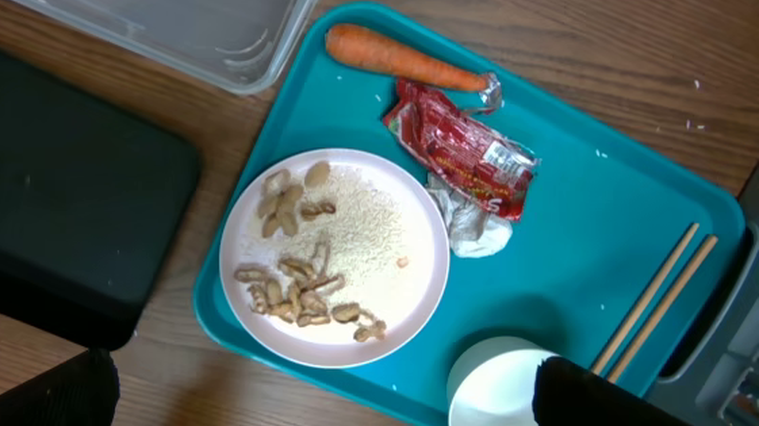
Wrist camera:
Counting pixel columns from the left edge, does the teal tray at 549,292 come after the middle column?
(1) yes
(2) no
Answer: (1)
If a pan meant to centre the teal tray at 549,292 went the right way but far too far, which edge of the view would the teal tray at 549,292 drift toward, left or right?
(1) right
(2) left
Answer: (2)
